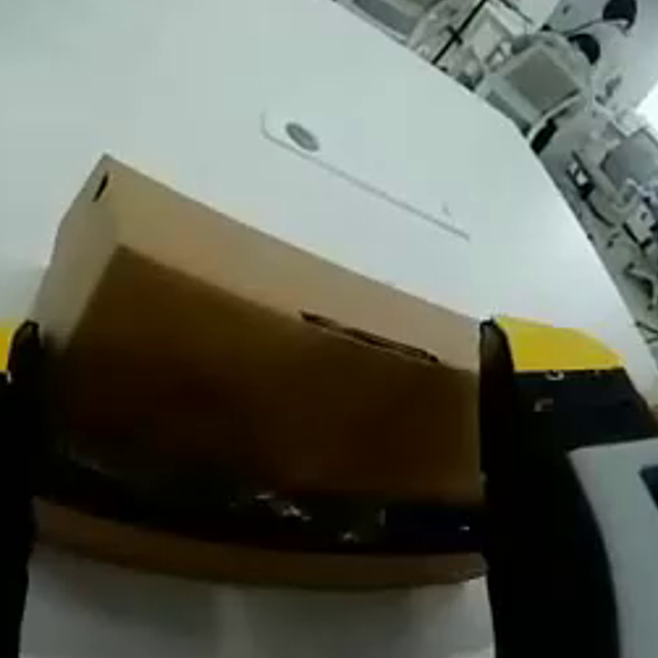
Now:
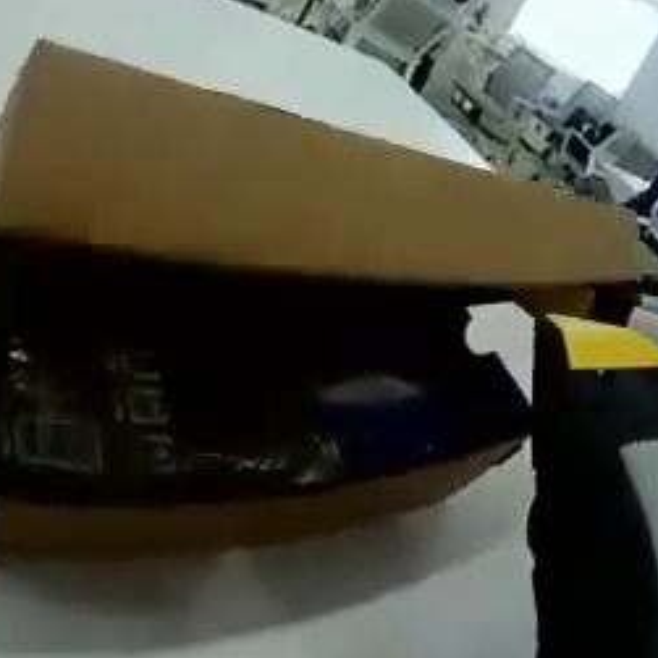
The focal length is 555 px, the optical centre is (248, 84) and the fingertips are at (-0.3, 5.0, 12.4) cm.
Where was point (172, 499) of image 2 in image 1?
[206, 529]
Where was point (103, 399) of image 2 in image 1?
[158, 413]
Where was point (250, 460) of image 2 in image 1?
[290, 506]
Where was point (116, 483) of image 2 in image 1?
[158, 503]
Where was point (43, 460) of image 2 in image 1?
[93, 463]
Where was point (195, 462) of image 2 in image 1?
[231, 498]
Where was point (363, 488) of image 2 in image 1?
[386, 559]
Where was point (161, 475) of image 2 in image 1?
[199, 503]
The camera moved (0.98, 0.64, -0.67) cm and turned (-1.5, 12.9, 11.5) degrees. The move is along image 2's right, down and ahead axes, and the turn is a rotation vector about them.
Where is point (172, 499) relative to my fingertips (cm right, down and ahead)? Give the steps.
Match in image 1: (206, 529)
Lens distortion: too large to triangulate
Depth ≈ 15.3 cm
Right of the camera ≈ -2.7 cm
Down from the camera ≈ 14.5 cm
Offset = (right, down, depth) - fingertips = (-2.7, 14.5, 15.3) - (-0.3, 5.0, 12.4) = (-2.4, 9.5, 2.9) cm
Would the fingertips close on that exact spot? no
